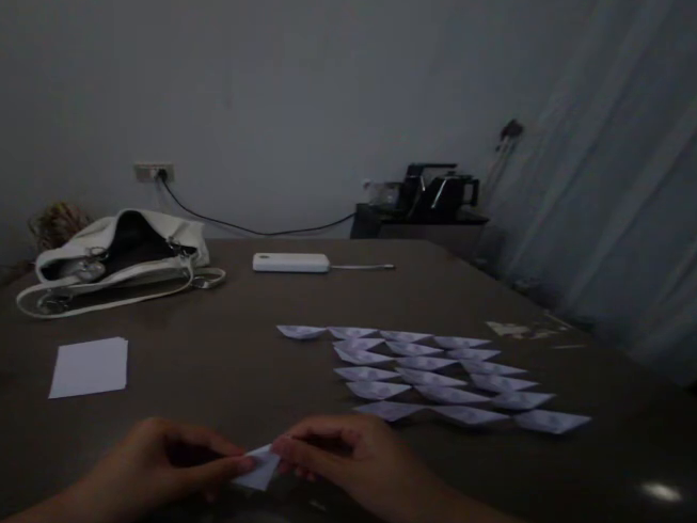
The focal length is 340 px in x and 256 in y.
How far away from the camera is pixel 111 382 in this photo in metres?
0.28

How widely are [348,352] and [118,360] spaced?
0.888 feet

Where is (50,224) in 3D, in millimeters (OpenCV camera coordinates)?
(-1115, -213, 1095)

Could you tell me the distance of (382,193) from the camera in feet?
4.85

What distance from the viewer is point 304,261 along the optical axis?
0.68 m

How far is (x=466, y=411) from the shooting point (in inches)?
13.01

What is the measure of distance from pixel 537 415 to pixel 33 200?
1.90 metres

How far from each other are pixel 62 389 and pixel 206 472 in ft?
0.72

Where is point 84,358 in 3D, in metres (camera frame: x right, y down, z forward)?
(-0.298, 0.144, 0.310)

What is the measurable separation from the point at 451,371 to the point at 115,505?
1.139ft

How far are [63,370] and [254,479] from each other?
268mm

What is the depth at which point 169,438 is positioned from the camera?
17.9 cm

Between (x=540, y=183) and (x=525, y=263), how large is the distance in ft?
1.21

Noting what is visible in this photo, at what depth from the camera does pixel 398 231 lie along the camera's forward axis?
1386 mm

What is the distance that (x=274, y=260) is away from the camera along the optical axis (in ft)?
2.20

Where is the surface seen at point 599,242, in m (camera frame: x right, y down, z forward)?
(0.710, -0.053, 1.316)

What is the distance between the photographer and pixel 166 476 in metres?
0.16

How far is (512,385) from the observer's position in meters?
0.38
